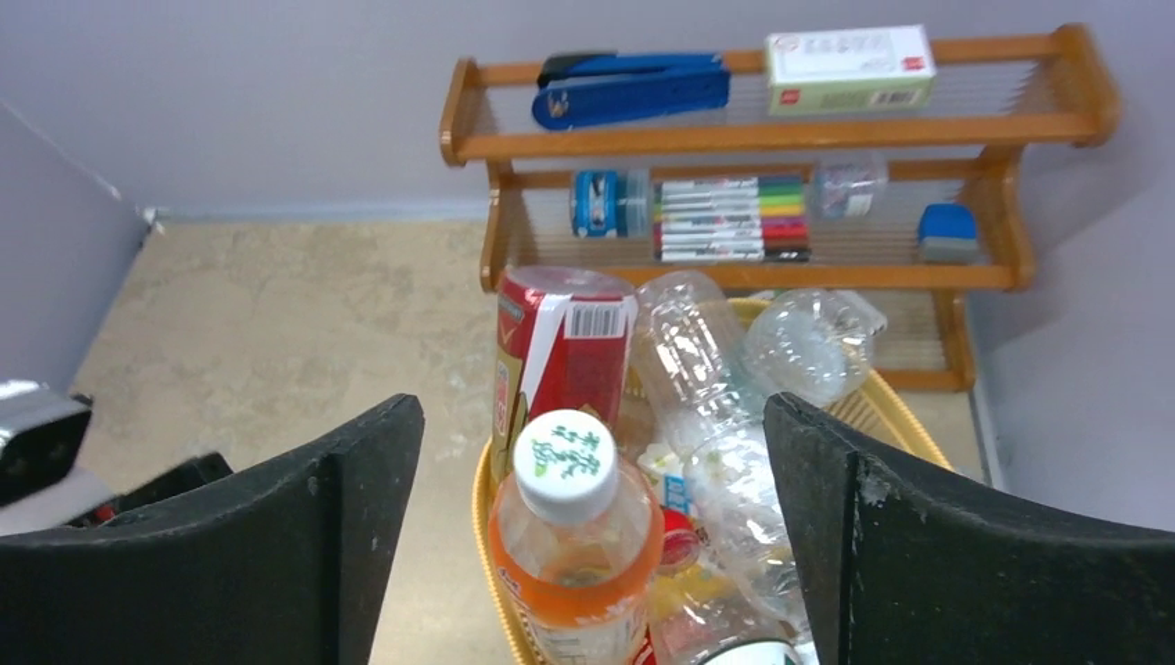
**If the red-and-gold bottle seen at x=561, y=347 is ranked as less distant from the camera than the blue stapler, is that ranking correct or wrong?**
correct

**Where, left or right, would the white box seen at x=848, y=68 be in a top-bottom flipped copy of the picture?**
right

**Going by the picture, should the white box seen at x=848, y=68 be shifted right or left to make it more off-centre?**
right

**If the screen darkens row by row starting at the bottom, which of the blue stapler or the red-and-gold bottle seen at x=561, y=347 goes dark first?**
the red-and-gold bottle

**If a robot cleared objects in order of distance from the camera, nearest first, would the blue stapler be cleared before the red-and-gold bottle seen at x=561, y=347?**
no

